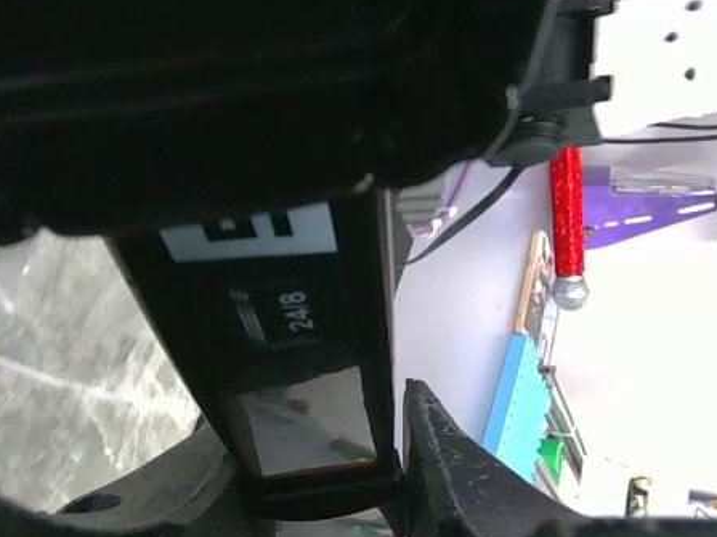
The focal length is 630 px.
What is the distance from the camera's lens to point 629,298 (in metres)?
1.034

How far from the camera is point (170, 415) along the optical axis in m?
0.282

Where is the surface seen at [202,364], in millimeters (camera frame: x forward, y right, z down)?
(75, -19, 12)

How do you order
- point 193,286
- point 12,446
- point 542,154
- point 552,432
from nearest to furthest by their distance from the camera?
point 193,286, point 12,446, point 542,154, point 552,432

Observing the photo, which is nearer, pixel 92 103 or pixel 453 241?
pixel 92 103

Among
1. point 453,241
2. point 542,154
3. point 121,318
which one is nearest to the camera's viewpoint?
point 121,318

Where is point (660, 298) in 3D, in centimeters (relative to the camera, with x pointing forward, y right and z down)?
(102.6, 50.1, 5.1)

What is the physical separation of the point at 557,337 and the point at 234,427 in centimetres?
82.2

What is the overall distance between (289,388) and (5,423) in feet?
0.599

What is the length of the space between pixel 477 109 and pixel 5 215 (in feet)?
0.120

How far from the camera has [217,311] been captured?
0.229 ft

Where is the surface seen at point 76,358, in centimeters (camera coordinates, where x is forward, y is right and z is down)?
(24.2, -10.9, 3.5)

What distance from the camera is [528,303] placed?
0.729 m

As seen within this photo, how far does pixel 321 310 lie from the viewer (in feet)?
0.233

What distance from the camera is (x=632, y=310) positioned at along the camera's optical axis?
1061 millimetres

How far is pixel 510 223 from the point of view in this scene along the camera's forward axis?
0.700 metres

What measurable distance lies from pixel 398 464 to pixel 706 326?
1.154 meters

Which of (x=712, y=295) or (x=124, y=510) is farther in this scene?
(x=712, y=295)

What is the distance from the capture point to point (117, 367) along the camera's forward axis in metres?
0.259

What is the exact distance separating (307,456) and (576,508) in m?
0.963

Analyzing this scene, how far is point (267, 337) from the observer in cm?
7.3

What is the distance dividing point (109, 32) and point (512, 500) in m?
0.066

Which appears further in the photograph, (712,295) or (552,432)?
(712,295)
